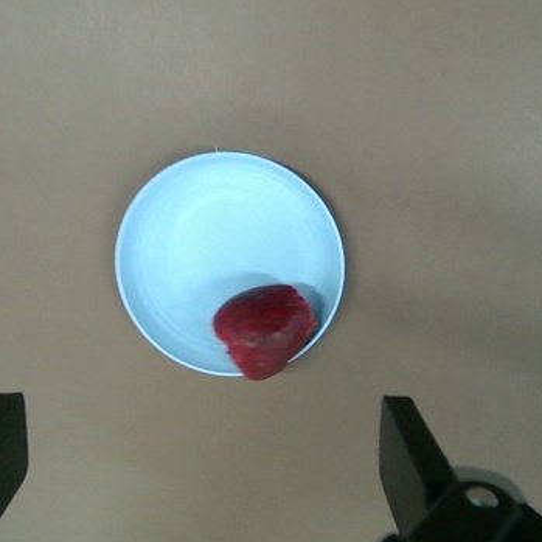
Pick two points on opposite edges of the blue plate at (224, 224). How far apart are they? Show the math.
Actual size ~ 19.8 cm
Opposite edges: (122, 294), (337, 228)
Apparent size = sqrt((337 - 122)**2 + (294 - 228)**2) = 225 px
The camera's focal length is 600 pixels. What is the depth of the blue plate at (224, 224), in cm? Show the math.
Depth = focal length * actual size / apparent size = 600 * 19.8 / 225 = 52.8 cm
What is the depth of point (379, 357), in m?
0.544
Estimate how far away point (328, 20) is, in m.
0.502
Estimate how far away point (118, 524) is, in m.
0.601
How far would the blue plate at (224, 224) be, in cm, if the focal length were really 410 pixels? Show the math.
Depth = focal length * actual size / apparent size = 410 * 19.8 / 225 = 36.1 cm
